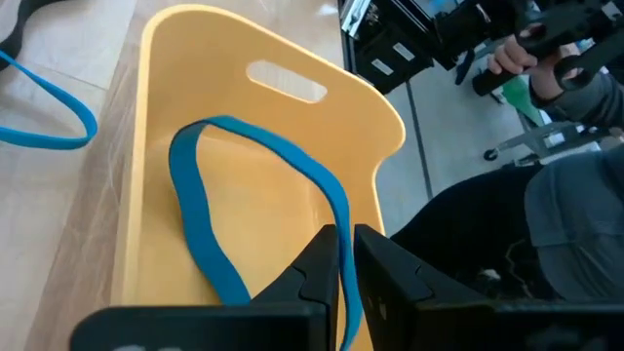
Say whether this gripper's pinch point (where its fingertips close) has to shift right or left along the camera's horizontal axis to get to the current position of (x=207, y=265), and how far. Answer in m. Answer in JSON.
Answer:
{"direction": "left", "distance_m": 0.064}

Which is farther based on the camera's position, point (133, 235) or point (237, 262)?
point (237, 262)

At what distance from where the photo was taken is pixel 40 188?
12.9cm

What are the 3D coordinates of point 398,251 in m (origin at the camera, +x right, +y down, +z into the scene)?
(0.022, 0.019, 0.082)

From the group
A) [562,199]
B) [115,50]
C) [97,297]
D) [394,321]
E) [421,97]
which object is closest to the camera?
[394,321]

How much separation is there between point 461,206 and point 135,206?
72.0 cm

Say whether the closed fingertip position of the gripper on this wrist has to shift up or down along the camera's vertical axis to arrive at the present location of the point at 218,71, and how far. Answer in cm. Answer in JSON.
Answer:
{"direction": "up", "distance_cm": 6.8}

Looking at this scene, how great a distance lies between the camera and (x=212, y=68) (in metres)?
0.14

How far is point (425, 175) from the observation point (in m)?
2.17

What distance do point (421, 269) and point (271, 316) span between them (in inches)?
1.84

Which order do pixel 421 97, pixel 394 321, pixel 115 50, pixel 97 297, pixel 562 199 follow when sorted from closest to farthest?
pixel 394 321, pixel 97 297, pixel 115 50, pixel 562 199, pixel 421 97

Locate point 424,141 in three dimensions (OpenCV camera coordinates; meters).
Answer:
(0.817, -0.274, 2.341)

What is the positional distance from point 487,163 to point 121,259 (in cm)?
352.6

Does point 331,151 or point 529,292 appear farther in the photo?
point 529,292

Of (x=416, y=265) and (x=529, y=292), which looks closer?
(x=416, y=265)

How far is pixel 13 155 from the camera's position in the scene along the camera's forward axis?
4.99 inches

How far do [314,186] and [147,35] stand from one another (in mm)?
142

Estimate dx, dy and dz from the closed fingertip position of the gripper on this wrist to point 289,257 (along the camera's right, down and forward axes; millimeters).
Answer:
(-26, 30, 85)

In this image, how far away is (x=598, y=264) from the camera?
455mm

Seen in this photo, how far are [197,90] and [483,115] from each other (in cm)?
405.8

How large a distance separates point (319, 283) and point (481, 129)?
3.81m

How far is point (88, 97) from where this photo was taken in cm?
15.3

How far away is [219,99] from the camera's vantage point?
16.1 cm

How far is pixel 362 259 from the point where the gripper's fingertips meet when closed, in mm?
19

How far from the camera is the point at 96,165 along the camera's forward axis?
5.72 inches

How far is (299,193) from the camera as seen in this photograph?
0.22 metres

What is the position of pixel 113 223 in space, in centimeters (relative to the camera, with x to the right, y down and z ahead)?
(-9.1, 2.0, 14.2)
